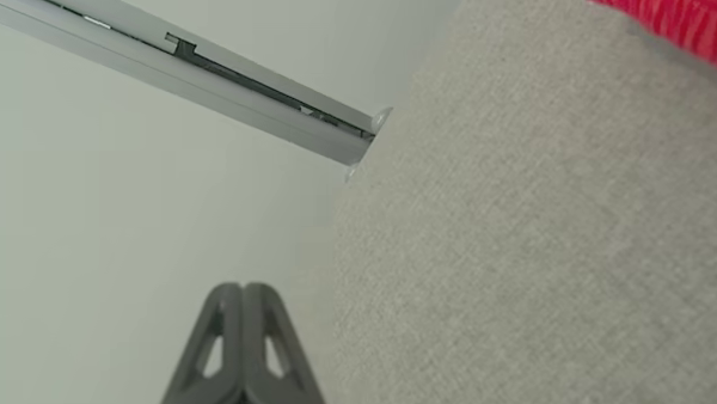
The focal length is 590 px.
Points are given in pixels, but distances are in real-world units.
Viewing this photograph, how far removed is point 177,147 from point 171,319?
26.0 cm

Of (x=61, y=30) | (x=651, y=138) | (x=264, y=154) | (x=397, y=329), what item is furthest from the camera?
(x=264, y=154)

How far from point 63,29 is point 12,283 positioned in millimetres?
346

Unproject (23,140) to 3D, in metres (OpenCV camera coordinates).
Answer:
(-0.384, -0.075, 0.627)

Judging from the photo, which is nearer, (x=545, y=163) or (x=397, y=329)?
(x=545, y=163)

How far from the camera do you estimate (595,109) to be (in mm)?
225

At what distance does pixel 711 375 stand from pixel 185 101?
0.594 meters

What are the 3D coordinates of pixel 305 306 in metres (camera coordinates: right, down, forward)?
(-0.035, 0.068, 0.380)

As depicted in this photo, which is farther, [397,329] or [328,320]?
[328,320]

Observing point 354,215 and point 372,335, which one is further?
point 354,215

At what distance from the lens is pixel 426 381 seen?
0.239 meters

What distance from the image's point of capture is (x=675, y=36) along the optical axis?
0.153m

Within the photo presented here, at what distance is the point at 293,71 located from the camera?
67.6cm

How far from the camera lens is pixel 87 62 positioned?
2.001ft

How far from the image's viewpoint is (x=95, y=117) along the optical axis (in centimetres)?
63.7

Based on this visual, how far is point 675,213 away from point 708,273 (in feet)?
0.071

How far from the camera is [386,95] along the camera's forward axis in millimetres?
714

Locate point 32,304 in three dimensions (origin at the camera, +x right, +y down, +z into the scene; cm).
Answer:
(-44.2, 13.6, 72.5)

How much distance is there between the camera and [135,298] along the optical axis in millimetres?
757

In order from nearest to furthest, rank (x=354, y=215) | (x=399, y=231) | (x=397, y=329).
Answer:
1. (x=397, y=329)
2. (x=399, y=231)
3. (x=354, y=215)

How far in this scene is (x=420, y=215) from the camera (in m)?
0.300

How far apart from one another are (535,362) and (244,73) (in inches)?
21.21
